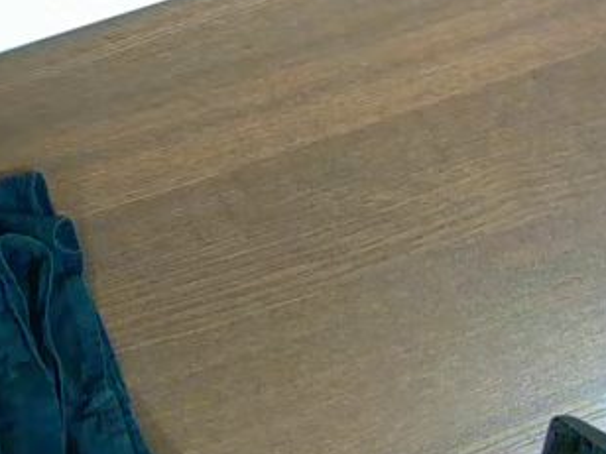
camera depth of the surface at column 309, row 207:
465 mm.
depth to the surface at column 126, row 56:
479 mm.
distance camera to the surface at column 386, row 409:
438 mm.
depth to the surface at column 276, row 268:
453 mm.
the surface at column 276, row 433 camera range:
428 mm.
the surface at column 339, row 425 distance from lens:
433 mm.
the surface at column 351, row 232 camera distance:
464 mm.
